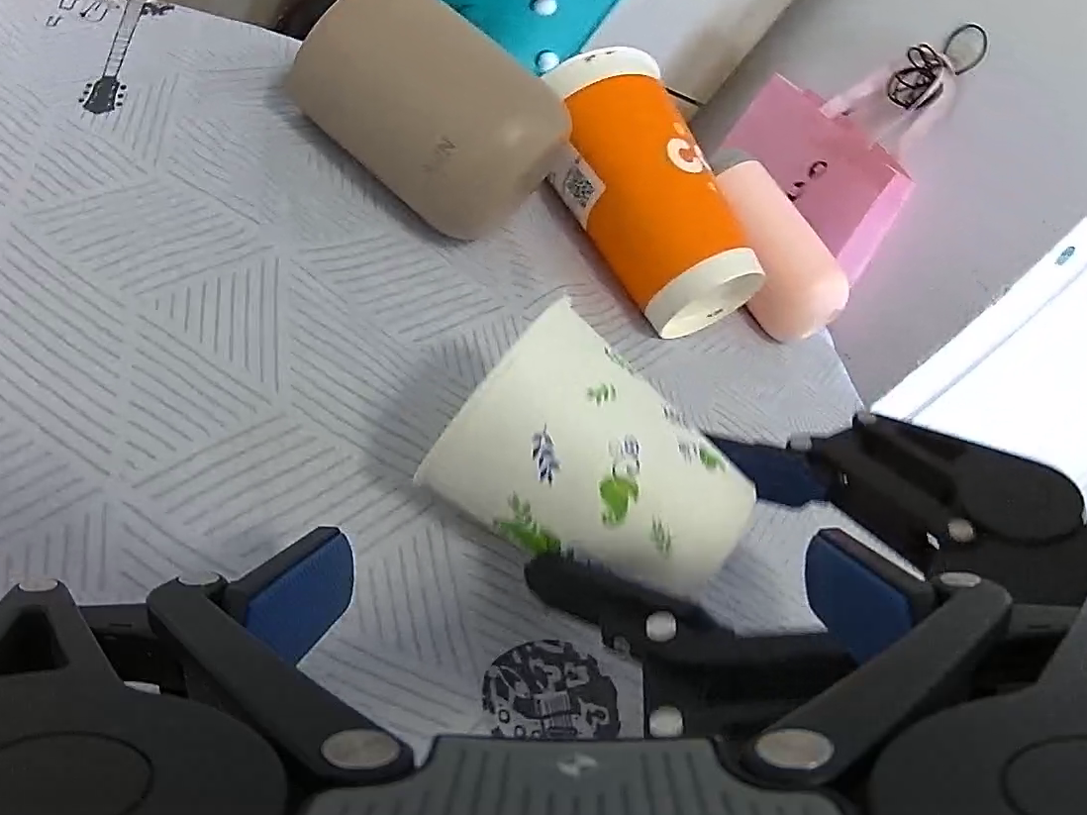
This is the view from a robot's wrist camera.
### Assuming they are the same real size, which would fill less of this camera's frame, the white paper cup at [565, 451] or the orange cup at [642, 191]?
The orange cup

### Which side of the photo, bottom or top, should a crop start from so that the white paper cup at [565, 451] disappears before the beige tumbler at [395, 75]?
Bottom

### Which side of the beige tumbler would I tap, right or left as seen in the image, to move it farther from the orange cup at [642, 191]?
Right

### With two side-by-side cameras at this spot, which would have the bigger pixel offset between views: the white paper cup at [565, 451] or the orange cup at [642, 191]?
The white paper cup

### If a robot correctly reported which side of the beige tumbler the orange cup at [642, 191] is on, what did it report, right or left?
Right

